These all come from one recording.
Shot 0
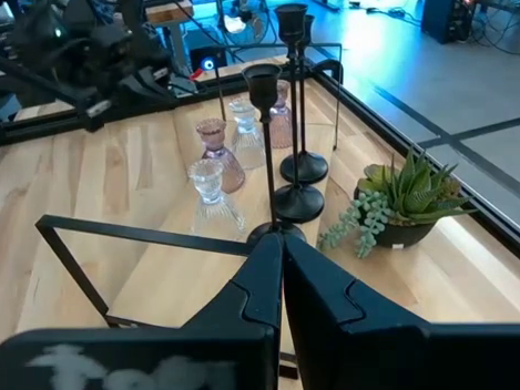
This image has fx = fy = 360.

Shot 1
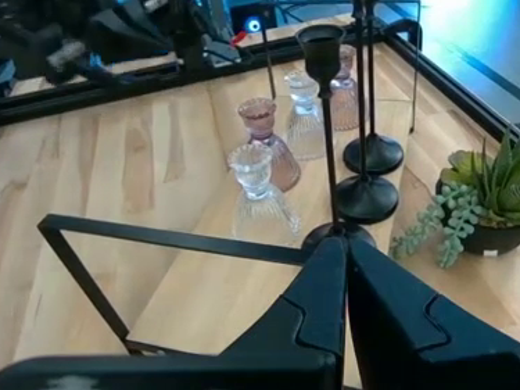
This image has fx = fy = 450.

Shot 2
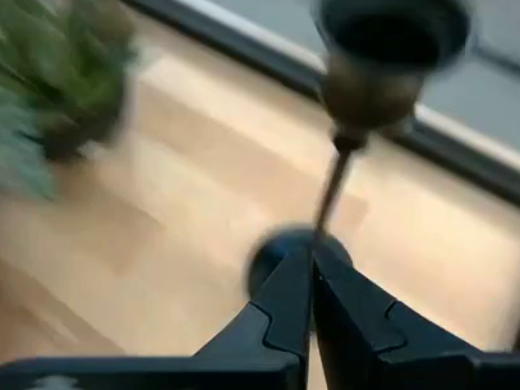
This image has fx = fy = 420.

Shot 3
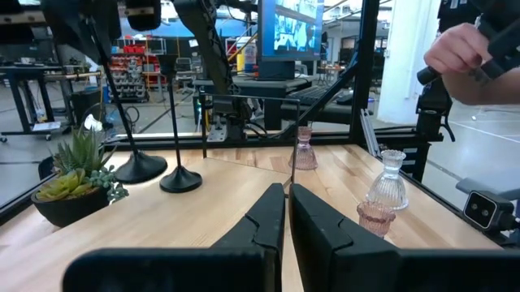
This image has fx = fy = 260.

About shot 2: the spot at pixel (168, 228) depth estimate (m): 0.279
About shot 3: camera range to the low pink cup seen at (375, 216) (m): 0.305
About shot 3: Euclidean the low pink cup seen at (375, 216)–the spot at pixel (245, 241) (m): 0.285
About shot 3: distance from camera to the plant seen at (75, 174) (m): 0.399
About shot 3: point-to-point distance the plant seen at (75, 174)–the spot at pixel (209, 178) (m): 0.205
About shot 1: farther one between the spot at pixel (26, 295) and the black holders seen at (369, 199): spot at pixel (26, 295)
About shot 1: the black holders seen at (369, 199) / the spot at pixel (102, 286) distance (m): 0.293
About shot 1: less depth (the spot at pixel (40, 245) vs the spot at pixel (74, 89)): spot at pixel (40, 245)
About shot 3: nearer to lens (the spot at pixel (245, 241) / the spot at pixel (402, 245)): spot at pixel (245, 241)
